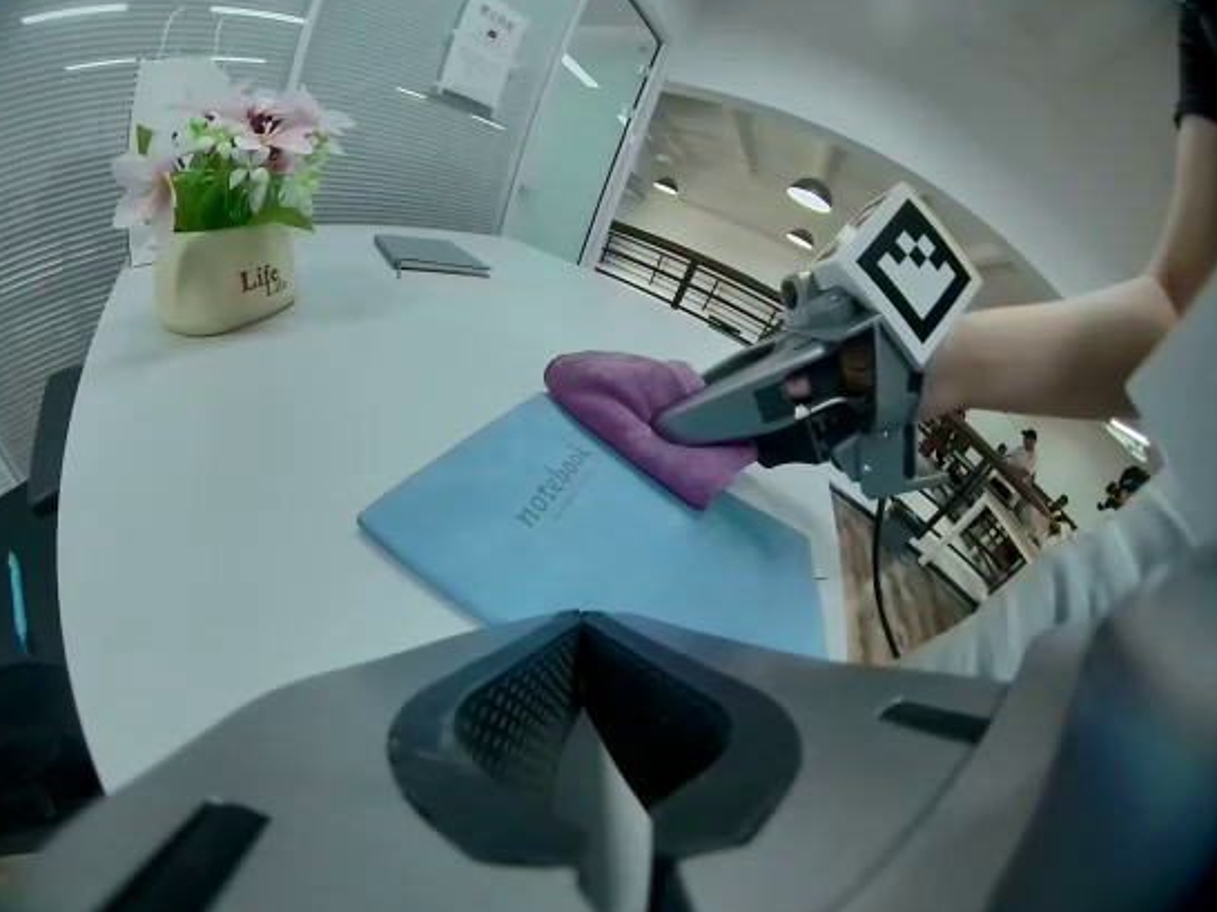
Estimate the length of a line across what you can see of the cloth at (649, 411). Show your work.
Actual size ≈ 7.3 cm
Endpoints: (617, 453), (688, 364)
Size in the image = √((688 − 617)² + (453 − 364)²) = 114 px
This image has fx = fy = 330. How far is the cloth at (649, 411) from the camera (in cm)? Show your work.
Distance from the camera = focal length × actual size / size in the image = 330 × 7.3 / 114 = 21.1 cm
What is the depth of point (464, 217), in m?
1.408
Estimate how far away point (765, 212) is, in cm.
326.5
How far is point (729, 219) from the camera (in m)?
3.487
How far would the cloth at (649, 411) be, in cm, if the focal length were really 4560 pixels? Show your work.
Distance from the camera = focal length × actual size / size in the image = 4560 × 7.3 / 114 = 292.0 cm
